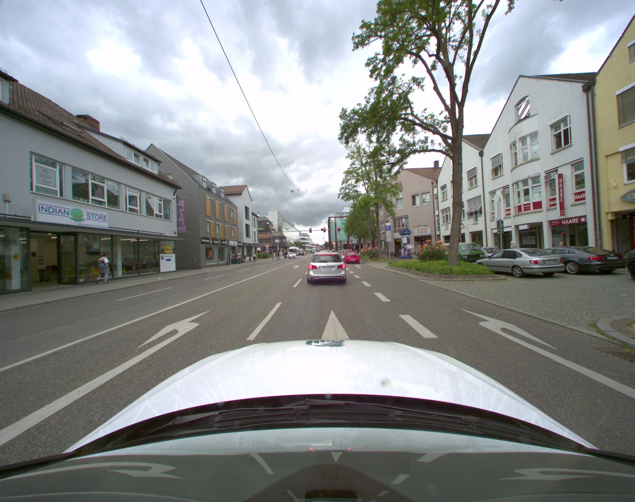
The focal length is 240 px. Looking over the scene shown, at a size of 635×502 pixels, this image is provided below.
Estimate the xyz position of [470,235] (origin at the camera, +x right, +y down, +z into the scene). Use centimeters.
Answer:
(1798, -166, 2877)

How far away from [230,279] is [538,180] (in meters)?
24.8

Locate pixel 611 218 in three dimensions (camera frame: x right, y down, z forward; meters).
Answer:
(18.00, -1.92, 14.76)

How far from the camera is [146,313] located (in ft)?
19.6

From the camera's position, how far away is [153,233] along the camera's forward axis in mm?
19219

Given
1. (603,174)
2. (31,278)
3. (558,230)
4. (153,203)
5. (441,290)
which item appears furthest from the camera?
(558,230)

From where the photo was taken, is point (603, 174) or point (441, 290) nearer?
point (441, 290)

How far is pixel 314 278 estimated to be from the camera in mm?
10286

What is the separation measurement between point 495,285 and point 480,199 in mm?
21705

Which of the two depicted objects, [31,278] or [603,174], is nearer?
[31,278]

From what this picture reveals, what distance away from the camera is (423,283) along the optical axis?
34.5 feet

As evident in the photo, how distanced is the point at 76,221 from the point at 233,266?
704 inches

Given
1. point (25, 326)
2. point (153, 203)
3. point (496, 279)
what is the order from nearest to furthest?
point (25, 326), point (496, 279), point (153, 203)

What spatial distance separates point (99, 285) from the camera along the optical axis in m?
13.0

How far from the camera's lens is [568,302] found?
6.35m

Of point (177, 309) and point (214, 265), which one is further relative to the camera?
point (214, 265)

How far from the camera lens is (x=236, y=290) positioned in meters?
9.46

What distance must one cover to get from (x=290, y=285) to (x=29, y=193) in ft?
42.9

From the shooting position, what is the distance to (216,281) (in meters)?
13.1

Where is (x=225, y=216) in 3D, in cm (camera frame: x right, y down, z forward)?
(-1339, -460, 3320)

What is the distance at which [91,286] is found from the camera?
41.9 feet

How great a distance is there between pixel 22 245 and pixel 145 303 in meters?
9.60

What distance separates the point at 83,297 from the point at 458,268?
16755 mm
